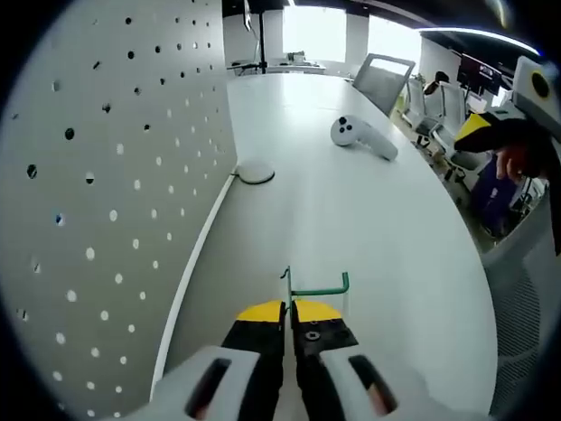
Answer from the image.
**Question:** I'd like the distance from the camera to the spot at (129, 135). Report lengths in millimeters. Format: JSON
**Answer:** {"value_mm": 79}

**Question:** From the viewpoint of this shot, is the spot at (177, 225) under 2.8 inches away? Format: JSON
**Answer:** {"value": false}

